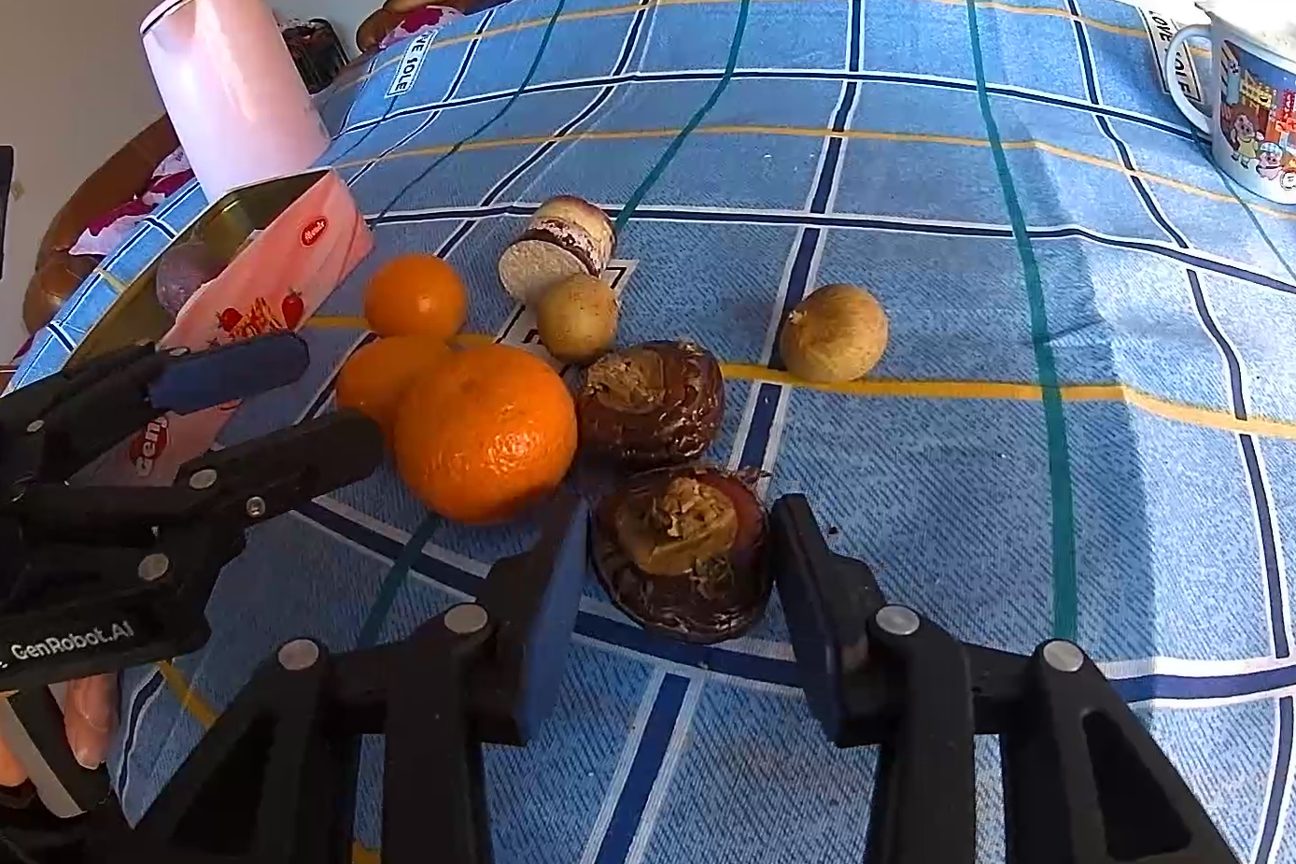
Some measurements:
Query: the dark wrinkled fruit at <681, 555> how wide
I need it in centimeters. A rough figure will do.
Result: 3 centimeters
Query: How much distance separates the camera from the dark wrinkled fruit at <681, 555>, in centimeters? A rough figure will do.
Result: 10 centimeters
